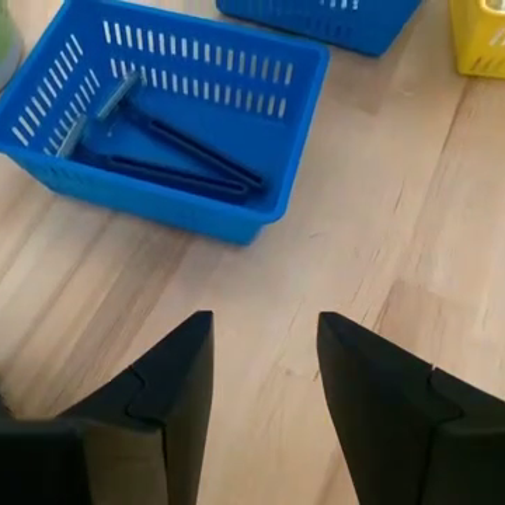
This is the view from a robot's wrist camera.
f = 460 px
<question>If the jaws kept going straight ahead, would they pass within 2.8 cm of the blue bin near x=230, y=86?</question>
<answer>No.</answer>
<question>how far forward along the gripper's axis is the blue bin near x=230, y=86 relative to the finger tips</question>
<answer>Approximately 200 mm.</answer>
